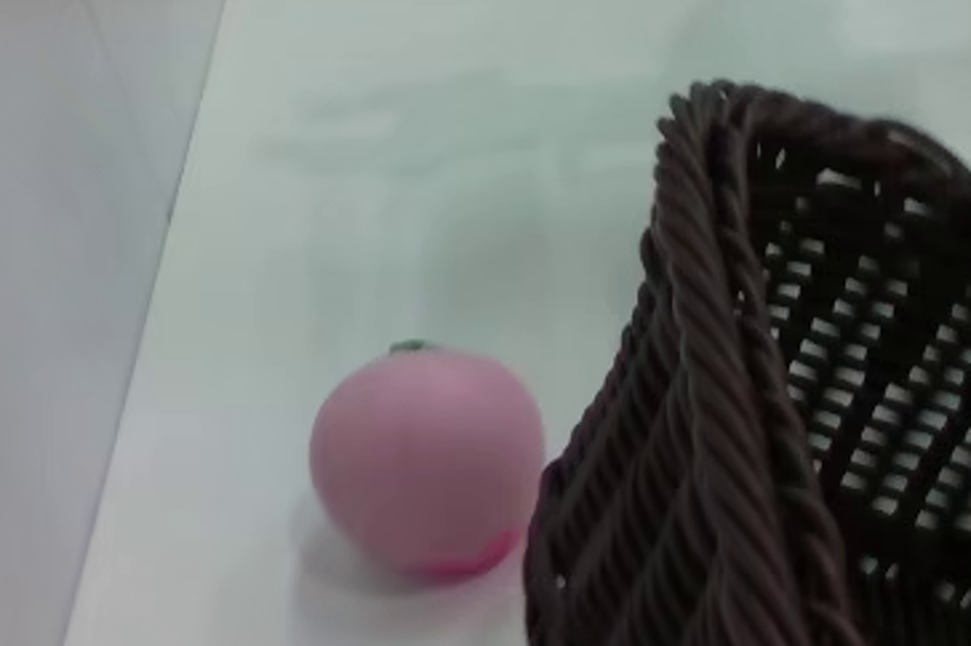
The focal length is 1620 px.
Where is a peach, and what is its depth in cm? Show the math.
Location: (425, 468)
Endpoints: (400, 577), (449, 348)
Apparent span = √((449 − 400)² + (577 − 348)²) = 234 px
Physical span ≈ 6.5 cm
Depth = focal length × physical span / apparent span = 1620 × 6.5 / 234 = 45.0 cm
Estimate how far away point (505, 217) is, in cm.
57.6
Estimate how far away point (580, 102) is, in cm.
62.6
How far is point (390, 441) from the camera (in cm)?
41.7
